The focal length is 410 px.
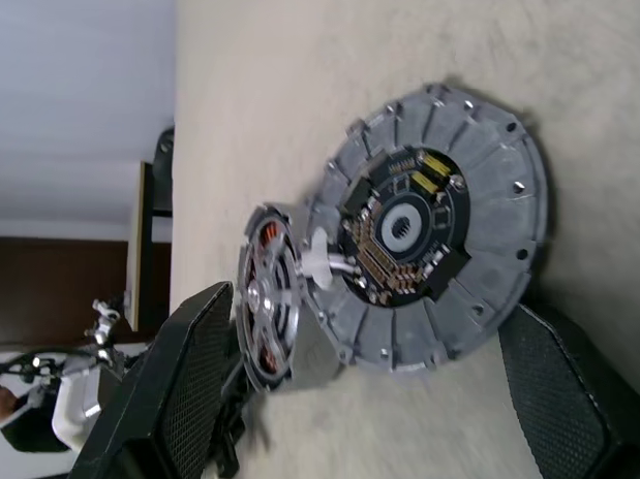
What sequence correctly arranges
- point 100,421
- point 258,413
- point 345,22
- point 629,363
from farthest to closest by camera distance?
point 258,413 > point 345,22 > point 629,363 > point 100,421

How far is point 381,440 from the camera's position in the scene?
0.484 ft

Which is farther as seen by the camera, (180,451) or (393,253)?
(393,253)

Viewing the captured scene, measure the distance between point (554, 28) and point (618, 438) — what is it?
8.8 cm

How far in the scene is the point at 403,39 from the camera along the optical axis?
14.6 centimetres

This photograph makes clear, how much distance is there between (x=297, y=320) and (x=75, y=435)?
174 millimetres

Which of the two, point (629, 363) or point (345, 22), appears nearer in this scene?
point (629, 363)

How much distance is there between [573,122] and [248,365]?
17.5 cm

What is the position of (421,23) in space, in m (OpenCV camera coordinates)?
(0.035, -0.074, 0.138)

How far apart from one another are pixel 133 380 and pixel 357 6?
16.9 cm

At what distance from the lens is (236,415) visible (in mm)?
257

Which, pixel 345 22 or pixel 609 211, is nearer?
pixel 609 211

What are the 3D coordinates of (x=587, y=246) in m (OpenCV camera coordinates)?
(0.058, 0.001, 0.088)

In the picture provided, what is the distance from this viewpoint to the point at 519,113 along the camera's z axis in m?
0.105

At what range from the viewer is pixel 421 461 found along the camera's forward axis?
12.7cm

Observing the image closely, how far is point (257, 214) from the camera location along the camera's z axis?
20.3 cm

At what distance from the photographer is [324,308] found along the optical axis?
0.141m

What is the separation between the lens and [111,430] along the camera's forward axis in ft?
0.200

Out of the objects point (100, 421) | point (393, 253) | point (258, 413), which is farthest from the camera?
point (258, 413)

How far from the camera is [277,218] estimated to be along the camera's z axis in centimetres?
18.1

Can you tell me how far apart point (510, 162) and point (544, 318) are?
37 mm

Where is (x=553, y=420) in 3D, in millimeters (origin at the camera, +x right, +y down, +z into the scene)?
(42, 33, 74)

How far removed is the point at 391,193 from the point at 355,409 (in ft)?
0.300
